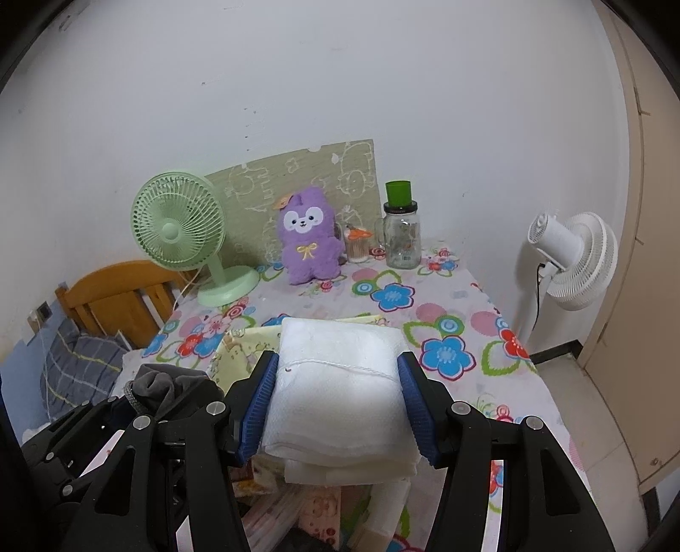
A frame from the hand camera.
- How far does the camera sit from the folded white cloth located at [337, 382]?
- 0.109 meters or so.
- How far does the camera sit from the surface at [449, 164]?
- 0.577 meters or so.
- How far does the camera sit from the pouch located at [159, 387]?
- 0.106 meters or so.
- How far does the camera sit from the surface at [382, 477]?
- 0.088 meters or so.
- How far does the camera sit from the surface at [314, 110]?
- 0.515 meters or so.
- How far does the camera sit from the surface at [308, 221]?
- 0.572 meters or so.
